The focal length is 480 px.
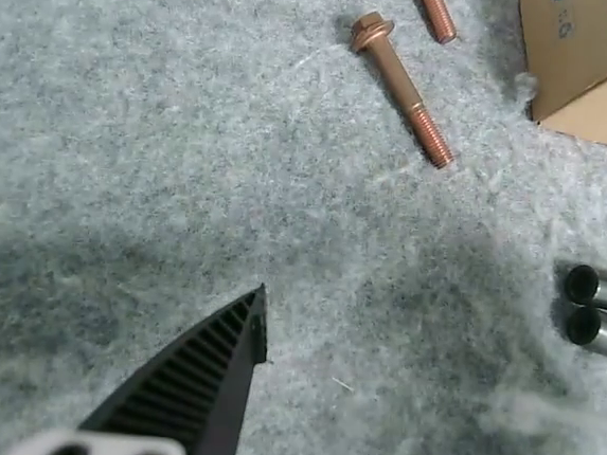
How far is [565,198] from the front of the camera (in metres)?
0.232

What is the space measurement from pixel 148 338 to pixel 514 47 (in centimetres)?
23.1

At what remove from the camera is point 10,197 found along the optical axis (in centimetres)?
15.3

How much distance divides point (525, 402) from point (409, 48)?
0.539 ft

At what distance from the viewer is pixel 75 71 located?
173 mm

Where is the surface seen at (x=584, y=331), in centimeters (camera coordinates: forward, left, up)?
(20.2, -11.7, -4.4)

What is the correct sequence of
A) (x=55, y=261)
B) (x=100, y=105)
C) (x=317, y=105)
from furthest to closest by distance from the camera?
(x=317, y=105) > (x=100, y=105) > (x=55, y=261)

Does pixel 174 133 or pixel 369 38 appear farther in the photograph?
pixel 369 38

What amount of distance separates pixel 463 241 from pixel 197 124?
0.120 metres

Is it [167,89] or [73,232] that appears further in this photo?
[167,89]

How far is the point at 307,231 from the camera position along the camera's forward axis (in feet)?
0.601

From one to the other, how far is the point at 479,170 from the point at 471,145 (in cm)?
1.3

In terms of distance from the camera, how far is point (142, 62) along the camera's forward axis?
18.3 centimetres

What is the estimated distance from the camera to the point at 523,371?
0.638 ft

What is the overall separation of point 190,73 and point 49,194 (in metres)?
0.071

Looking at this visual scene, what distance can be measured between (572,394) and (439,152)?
4.48 inches

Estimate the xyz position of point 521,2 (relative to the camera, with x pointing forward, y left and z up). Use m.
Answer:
(0.266, -0.121, 0.124)

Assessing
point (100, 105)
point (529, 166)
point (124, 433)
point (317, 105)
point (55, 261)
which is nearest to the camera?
point (124, 433)

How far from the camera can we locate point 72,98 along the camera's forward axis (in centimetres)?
17.0

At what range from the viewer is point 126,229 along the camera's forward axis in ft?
0.530

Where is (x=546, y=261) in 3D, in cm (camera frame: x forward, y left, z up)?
(21.6, -10.8, -1.5)

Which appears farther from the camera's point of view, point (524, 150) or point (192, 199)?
point (524, 150)

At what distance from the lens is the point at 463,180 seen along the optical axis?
21.5 cm
